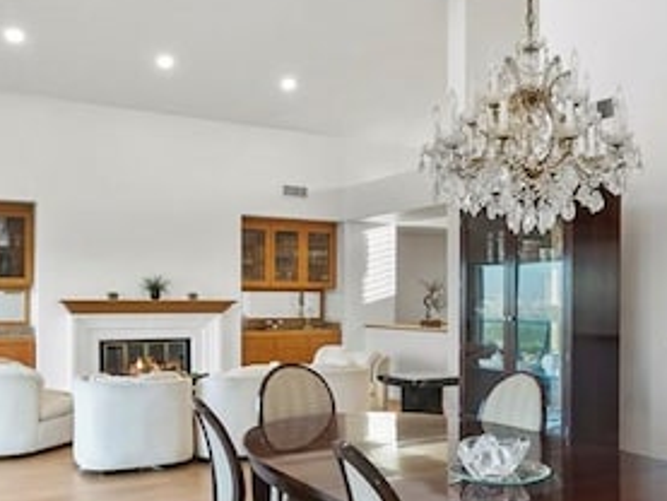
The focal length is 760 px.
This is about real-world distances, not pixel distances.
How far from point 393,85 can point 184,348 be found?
377 cm

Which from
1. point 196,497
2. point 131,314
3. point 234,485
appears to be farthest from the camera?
point 131,314

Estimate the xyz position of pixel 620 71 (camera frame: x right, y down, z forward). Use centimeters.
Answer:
(170, -106, 436)

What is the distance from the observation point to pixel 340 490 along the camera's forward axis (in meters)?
2.25

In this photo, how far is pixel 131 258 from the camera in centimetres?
886

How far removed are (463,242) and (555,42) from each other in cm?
143

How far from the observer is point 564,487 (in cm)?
220

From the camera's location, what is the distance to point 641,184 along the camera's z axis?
166 inches

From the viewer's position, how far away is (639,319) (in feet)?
13.8

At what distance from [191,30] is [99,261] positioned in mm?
2744

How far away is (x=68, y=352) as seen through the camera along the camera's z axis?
844 cm

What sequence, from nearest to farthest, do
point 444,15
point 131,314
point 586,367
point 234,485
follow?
point 234,485, point 586,367, point 444,15, point 131,314

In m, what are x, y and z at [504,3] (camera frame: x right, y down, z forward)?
(1.54, -2.19, 6.74)

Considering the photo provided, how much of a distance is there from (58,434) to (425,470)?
493 cm

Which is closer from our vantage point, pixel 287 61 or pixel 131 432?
pixel 131 432

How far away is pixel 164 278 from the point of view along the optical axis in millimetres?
9016

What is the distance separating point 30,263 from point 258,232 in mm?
2515

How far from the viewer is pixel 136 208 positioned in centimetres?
894

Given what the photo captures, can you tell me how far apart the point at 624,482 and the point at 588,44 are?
3174mm

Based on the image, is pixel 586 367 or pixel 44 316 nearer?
pixel 586 367

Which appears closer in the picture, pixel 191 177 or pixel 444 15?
pixel 444 15

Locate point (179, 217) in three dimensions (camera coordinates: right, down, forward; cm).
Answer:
(-169, -36, 915)

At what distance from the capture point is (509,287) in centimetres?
463
